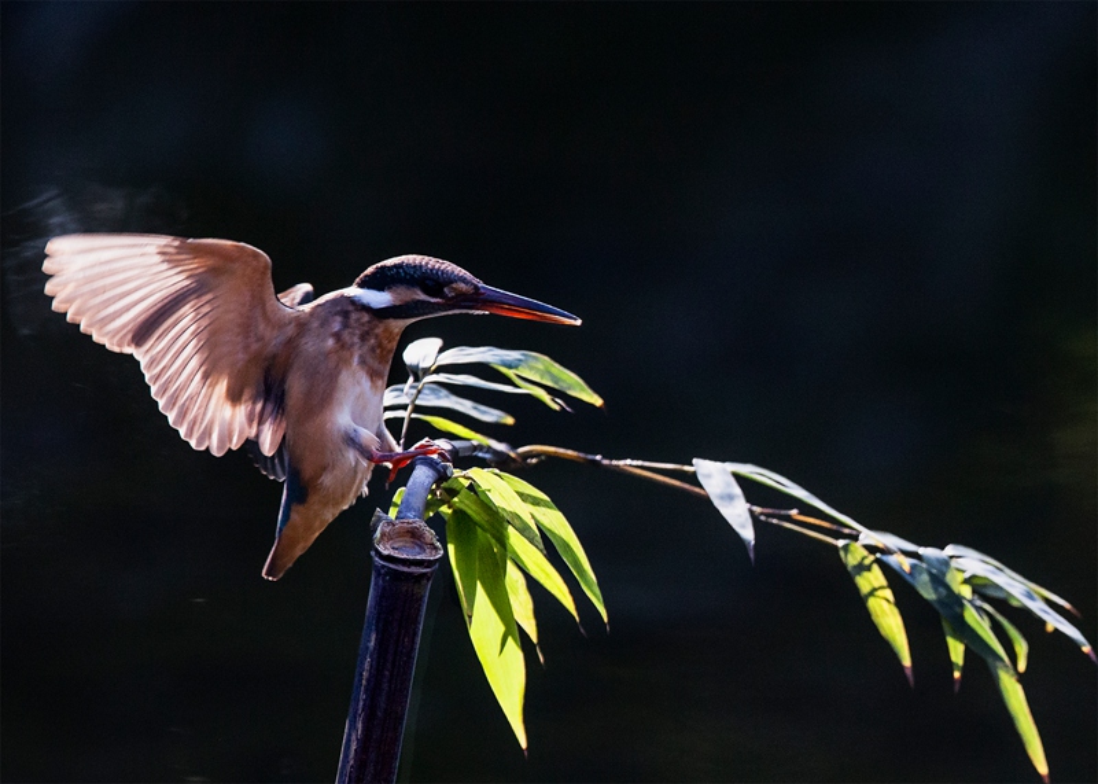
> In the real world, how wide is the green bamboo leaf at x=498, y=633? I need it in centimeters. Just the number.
1.4
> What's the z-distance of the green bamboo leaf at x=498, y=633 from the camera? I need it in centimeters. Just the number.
55.5
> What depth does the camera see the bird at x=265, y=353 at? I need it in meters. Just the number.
0.598
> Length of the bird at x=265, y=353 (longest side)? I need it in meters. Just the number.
0.174
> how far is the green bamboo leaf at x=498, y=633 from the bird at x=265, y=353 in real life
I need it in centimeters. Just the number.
12.6
